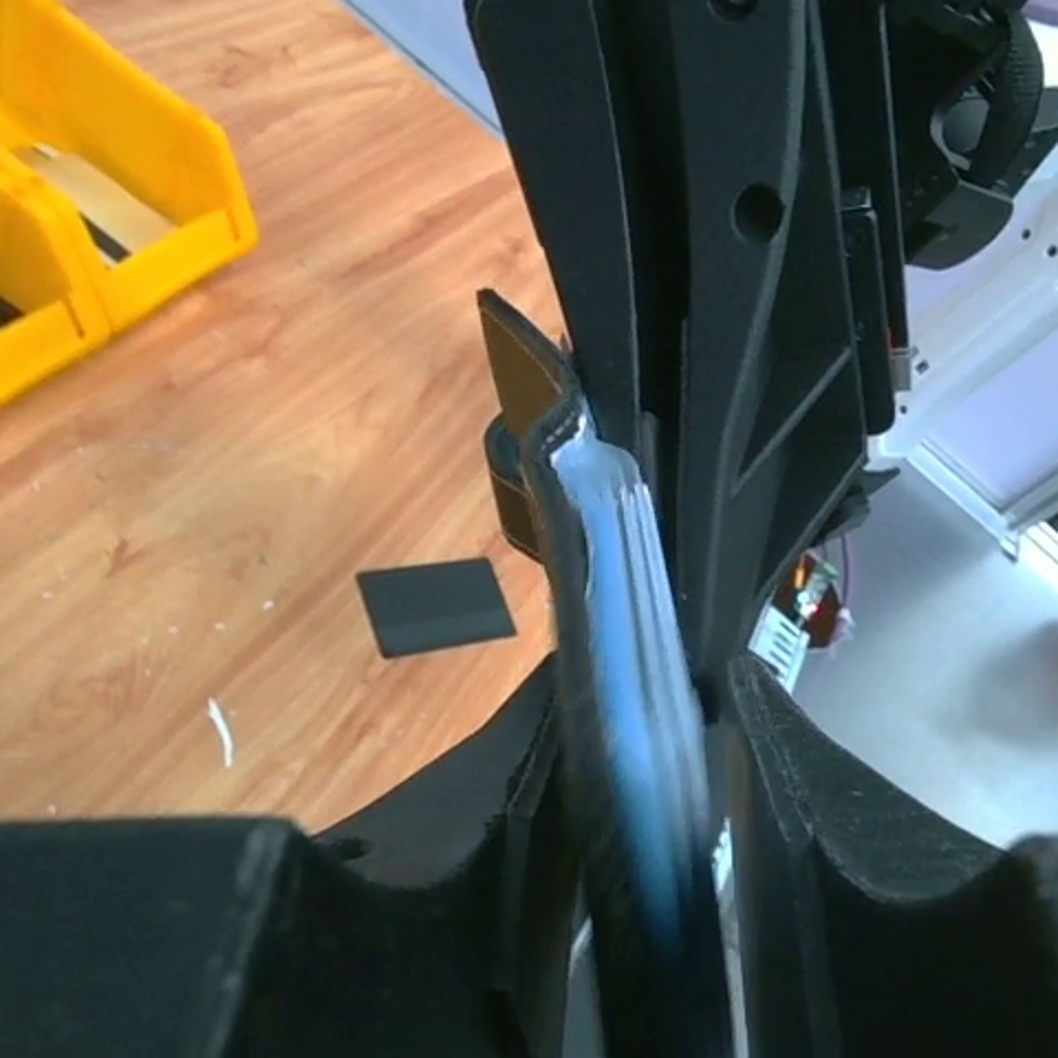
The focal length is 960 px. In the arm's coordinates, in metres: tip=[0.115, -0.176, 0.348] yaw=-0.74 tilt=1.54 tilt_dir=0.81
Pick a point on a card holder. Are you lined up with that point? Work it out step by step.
Card holder: pixel (607, 532)
Going straight down, the gripper lands at: (660, 657)
Error right in the image ≈ -0.027 m
Error up in the image ≈ -0.010 m (as if seen from straight overhead; perspective puts the point's pixel above the landing spot)
Image right, in the arm's axes = (cos(yaw), sin(yaw)) = (cos(-0.74), sin(-0.74)) = (0.738, -0.674)
Image up, in the arm's axes = (-sin(yaw), cos(yaw)) = (0.674, 0.738)
Move = error right * image right + error up * image up = -0.027 * (0.738, -0.674) + (-0.010) * (0.674, 0.738) = (-0.027, 0.011) m
Goal = tip + move = (0.115, -0.176) + (-0.027, 0.011) = (0.088, -0.165) m
Length of the move = sqrt((-0.027)^2 + 0.011^2) = 0.029 m
Lined up (within 0.02 m)? 0.029 >= 0.02, so no
